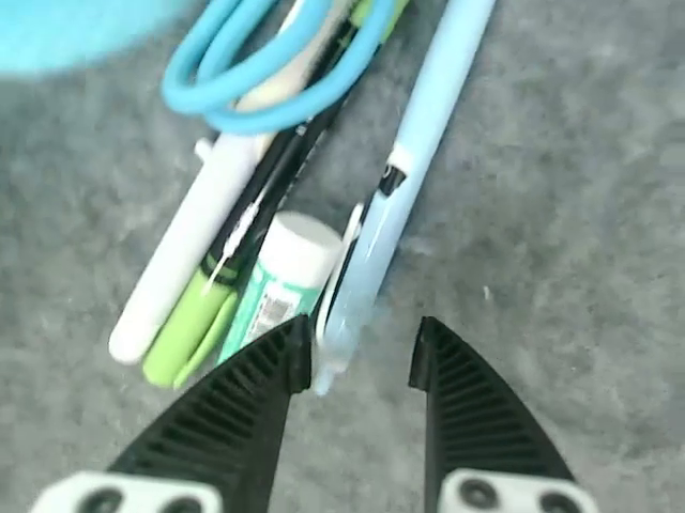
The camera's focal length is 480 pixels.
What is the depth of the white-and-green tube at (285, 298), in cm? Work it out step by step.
Actual size ≈ 1.9 cm
Opposite edges: (247, 283), (311, 309)
Size in the image = √((311 − 247)² + (309 − 283)²) = 69 px
Distance from the camera = focal length × actual size / size in the image = 480 × 1.9 / 69 = 13.2 cm
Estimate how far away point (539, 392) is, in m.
0.152
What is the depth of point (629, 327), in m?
0.144
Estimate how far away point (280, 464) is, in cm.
16.4
